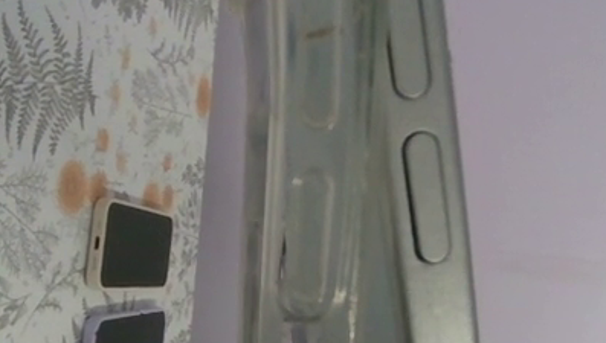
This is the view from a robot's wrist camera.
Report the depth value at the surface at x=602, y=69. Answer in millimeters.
Maybe 764 millimeters.
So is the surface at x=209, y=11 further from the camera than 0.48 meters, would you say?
yep
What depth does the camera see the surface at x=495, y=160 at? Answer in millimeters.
The surface at x=495, y=160 sits about 779 millimeters away.
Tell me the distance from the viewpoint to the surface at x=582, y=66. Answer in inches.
30.2 inches or so.
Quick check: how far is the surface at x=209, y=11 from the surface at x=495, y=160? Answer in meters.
approx 0.369 meters
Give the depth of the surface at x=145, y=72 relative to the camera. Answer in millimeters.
602 millimeters or so.
